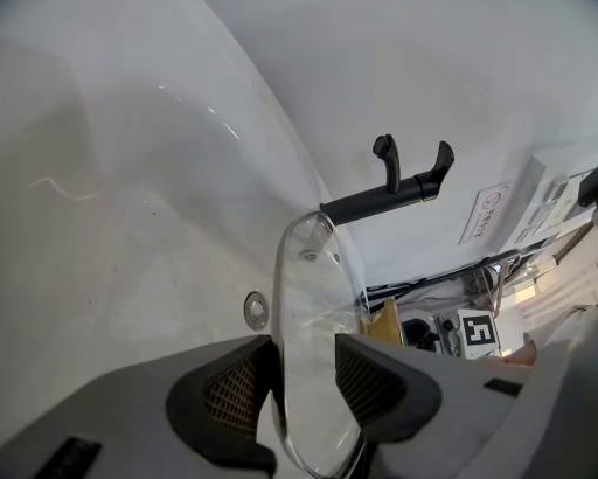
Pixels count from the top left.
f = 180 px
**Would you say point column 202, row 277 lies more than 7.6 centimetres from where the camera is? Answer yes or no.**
yes

